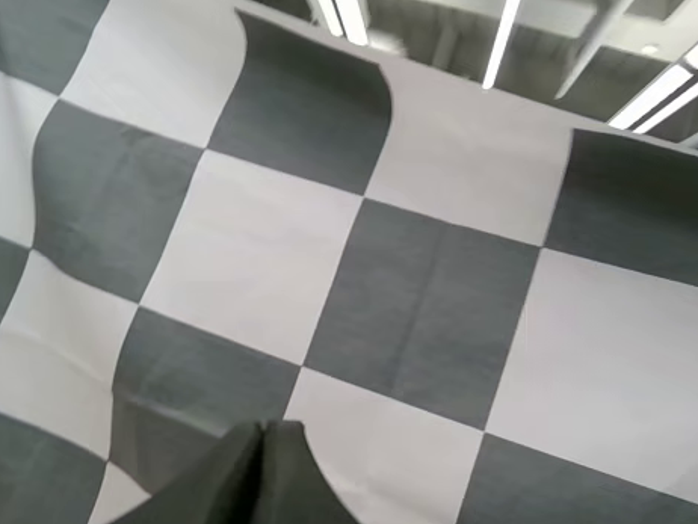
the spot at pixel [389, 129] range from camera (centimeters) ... 46.5
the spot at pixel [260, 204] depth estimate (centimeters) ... 47.3
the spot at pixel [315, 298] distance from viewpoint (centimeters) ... 46.9
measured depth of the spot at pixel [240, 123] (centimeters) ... 47.5
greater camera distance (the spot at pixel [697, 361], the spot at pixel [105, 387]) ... spot at pixel [105, 387]
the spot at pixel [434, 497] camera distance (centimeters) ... 42.7
